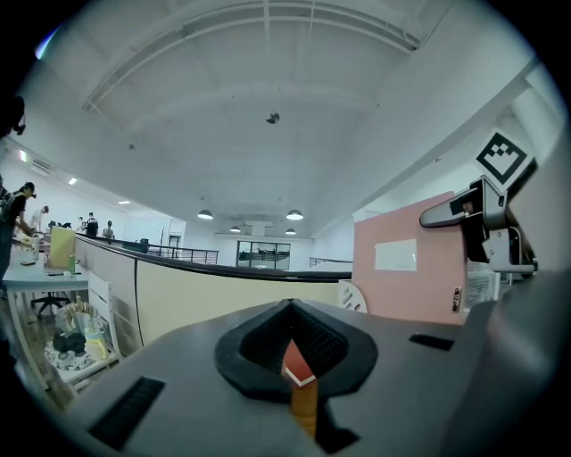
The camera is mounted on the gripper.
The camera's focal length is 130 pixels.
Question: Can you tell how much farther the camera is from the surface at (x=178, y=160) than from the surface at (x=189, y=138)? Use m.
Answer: 0.56 metres

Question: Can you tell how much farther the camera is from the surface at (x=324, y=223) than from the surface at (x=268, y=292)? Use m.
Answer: 4.45 metres

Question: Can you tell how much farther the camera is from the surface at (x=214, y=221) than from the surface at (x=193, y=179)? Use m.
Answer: 2.24 metres

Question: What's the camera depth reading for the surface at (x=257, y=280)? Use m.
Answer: 0.53 metres

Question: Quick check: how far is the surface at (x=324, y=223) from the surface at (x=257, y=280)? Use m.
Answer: 4.72 metres

